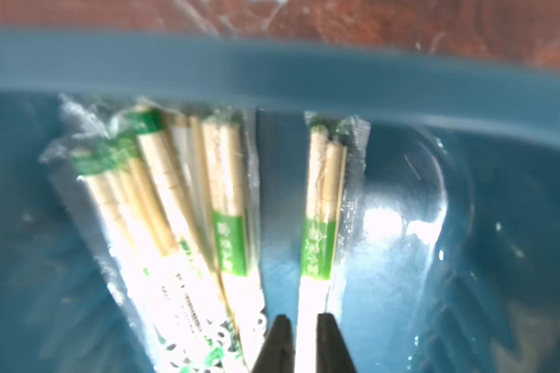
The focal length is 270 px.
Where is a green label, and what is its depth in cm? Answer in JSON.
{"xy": [317, 246], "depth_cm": 10.3}
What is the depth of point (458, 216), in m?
0.096
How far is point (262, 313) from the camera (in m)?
0.118
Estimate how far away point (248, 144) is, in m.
0.092
